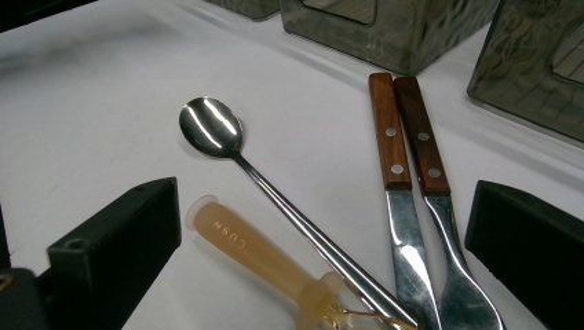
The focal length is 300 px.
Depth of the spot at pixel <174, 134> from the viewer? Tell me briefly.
21.5cm from the camera.
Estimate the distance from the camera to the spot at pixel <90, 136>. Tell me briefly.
I'd say 22.9cm.
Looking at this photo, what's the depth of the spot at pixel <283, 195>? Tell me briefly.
The spot at pixel <283, 195> sits about 16.5cm away.
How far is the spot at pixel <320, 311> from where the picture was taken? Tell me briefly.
11.3cm.
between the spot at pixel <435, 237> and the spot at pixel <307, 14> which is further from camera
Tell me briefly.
The spot at pixel <307, 14> is the farther one.
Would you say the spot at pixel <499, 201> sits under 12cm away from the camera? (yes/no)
Yes.
